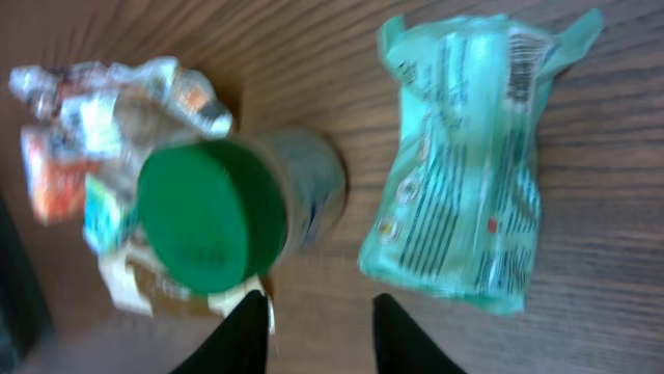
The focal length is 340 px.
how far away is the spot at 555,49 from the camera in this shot 114 mm.
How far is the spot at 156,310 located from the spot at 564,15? 323 mm.
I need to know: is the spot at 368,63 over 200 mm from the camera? No.
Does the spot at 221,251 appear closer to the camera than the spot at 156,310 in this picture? Yes.
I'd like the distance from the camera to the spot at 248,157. 135 mm.
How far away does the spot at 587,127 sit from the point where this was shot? 134 mm.
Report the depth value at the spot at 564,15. 130 mm.
